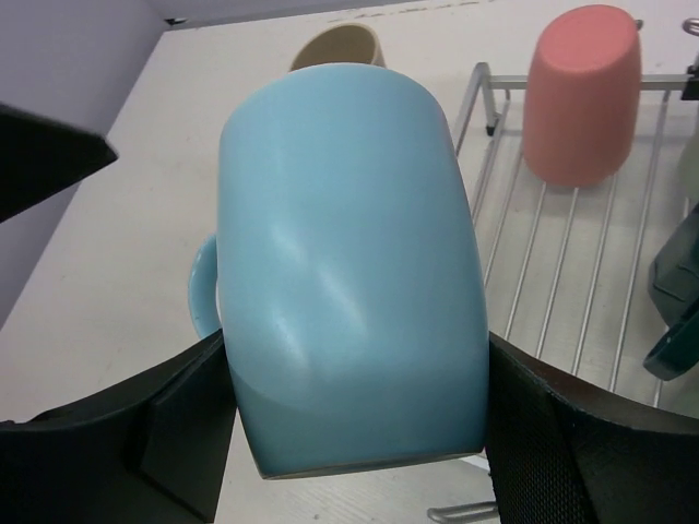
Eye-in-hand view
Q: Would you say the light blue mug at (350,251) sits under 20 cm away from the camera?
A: yes
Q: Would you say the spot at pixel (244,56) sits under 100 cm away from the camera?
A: yes
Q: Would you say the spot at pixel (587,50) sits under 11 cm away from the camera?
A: no
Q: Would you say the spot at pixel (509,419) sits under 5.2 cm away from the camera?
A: no
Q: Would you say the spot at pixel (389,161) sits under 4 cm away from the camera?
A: no
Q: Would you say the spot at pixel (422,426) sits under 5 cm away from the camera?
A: no
